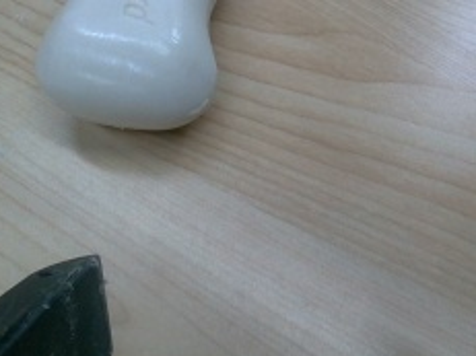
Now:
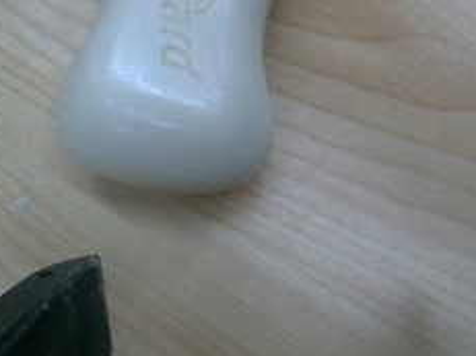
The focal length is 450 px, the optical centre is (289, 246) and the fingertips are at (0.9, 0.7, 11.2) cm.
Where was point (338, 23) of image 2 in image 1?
[273, 23]
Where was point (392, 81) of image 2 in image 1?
[320, 62]
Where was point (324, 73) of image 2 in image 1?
[263, 56]
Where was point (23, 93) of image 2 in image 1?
[6, 70]
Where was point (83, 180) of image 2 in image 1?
[55, 133]
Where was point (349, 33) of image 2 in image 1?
[282, 30]
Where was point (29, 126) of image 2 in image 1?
[10, 94]
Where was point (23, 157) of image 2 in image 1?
[4, 117]
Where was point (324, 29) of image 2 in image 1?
[262, 27]
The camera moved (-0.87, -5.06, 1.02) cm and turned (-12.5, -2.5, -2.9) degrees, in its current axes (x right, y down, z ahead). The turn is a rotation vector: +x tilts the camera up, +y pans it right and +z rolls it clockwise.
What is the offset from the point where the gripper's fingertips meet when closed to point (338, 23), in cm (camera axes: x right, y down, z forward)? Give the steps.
In image 1: (273, 23)
Lens distortion: small
With the camera's turn undone = (273, 23) rotated by (12.5, 2.5, 2.9) degrees = (308, -117)
Disparity in y = -117 - 23 = -140 px
Pixels from centre = -117 - 246 = -363 px
Depth = (focal length * move down - pixels from centre * move ahead) / disparity = (450 * (-5.06) - (-363) * 1.02) / (-140) = (-2277 - (-370.26)) / (-140) = -1906.74 / (-140) = 13.6 cm
Right of the camera = (x - centre x) * depth / focal length = (338 - 289) * 13.6 / 450 = 1.5 cm
Down from the camera = (y - centre y) * depth / focal length = (23 - 246) * 13.6 / 450 = -6.7 cm
From the fingertips = (right, down, depth) - fingertips = (1.5, -6.7, 13.6) - (0.9, 0.7, 11.2) = (0.6, -7.4, 2.4) cm
Is that point where the fingertips would close? no
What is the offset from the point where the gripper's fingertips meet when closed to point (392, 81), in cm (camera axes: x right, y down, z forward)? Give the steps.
In image 1: (320, 62)
Lens distortion: small
With the camera's turn undone = (320, 62) rotated by (12.5, 2.5, 2.9) degrees = (358, -65)
Disparity in y = -65 - 81 = -146 px
Pixels from centre = -65 - 246 = -311 px
Depth = (focal length * move down - pixels from centre * move ahead) / disparity = (450 * (-5.06) - (-311) * 1.02) / (-146) = (-2277 - (-317.22)) / (-146) = -1959.78 / (-146) = 13.4 cm
Right of the camera = (x - centre x) * depth / focal length = (392 - 289) * 13.4 / 450 = 3.1 cm
Down from the camera = (y - centre y) * depth / focal length = (81 - 246) * 13.4 / 450 = -4.9 cm
From the fingertips = (right, down, depth) - fingertips = (3.1, -4.9, 13.4) - (0.9, 0.7, 11.2) = (2.2, -5.6, 2.2) cm
Is that point where the fingertips would close? no
